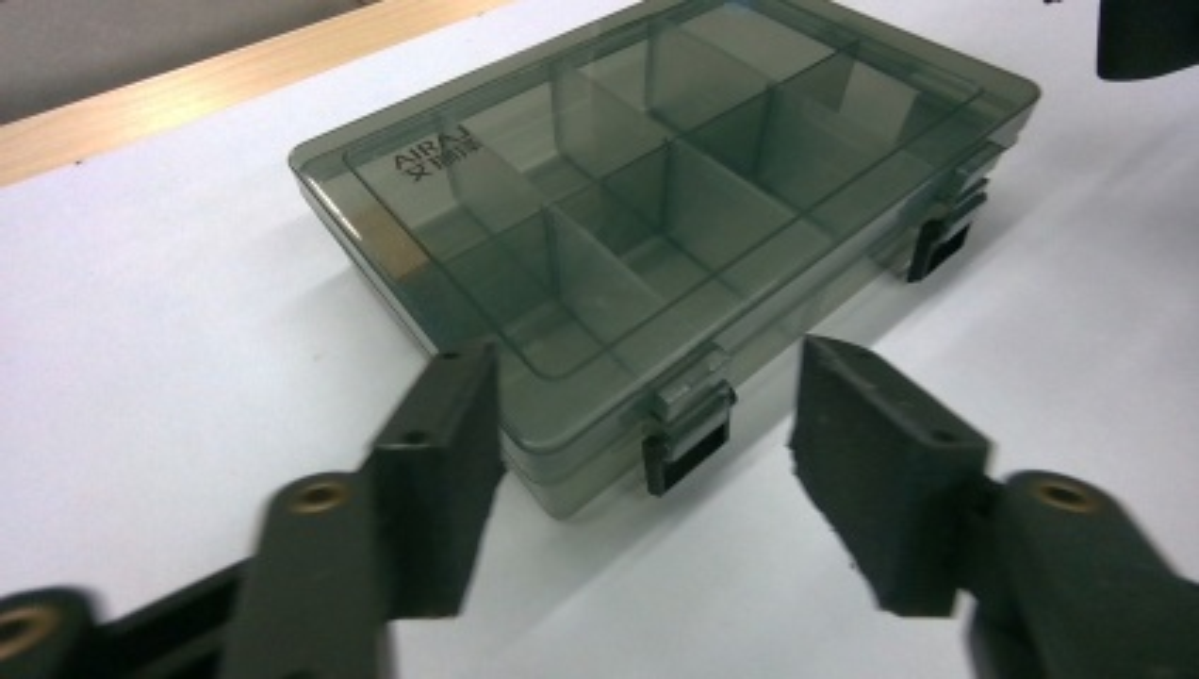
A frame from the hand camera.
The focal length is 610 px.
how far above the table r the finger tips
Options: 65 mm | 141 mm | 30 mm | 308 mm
65 mm
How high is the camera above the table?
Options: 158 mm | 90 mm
158 mm
